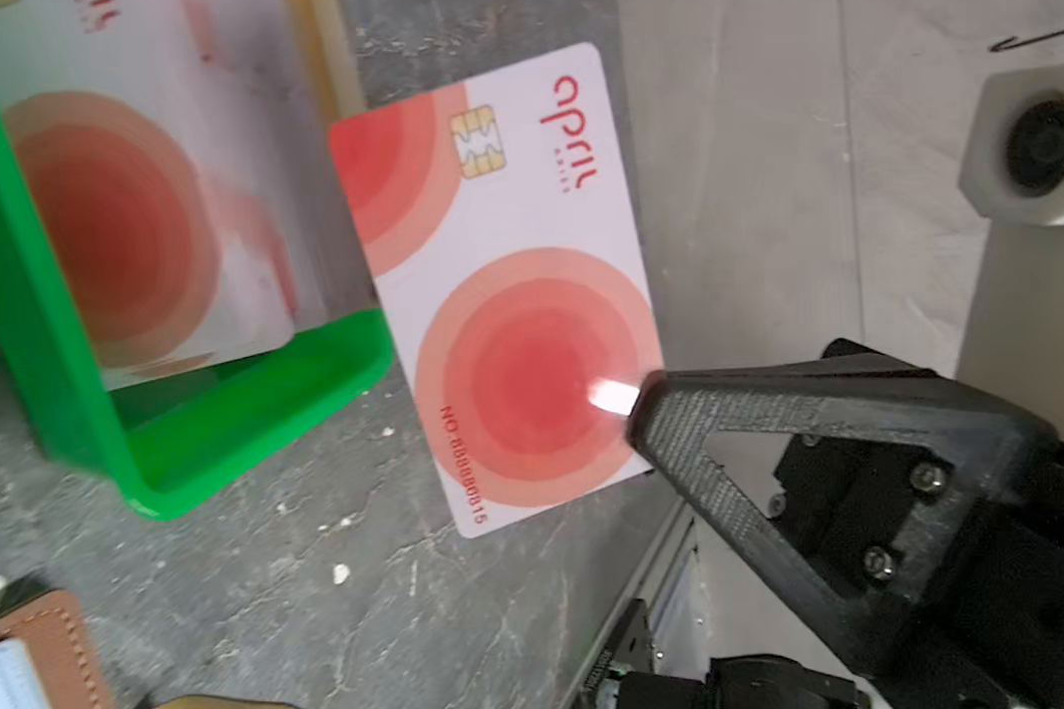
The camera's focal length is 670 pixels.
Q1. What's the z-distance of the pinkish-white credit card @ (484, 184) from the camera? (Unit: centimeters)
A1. 13.1 centimeters

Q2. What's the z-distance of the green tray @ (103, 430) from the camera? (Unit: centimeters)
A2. 13.0 centimeters

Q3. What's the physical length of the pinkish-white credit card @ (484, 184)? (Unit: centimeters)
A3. 8.4 centimeters

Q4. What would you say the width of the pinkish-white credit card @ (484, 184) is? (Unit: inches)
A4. 2.1 inches

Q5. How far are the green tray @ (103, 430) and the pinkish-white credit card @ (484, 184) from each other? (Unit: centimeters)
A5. 8.6 centimeters

